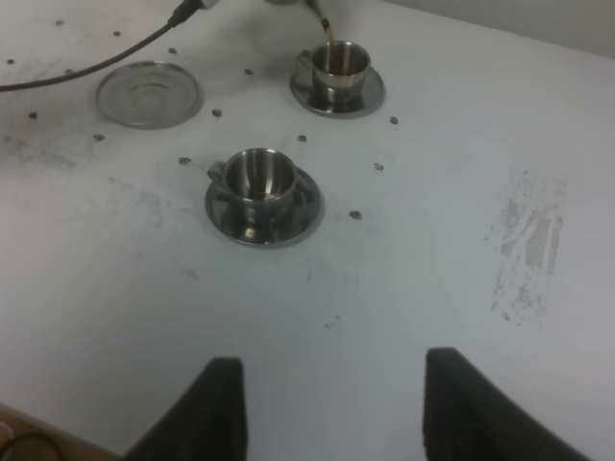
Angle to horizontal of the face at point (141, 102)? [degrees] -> 1 degree.
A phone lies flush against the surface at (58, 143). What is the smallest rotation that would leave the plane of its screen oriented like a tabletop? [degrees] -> 0 degrees.
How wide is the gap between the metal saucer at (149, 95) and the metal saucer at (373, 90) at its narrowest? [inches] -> 3.4 inches.
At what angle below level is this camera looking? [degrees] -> 49 degrees.
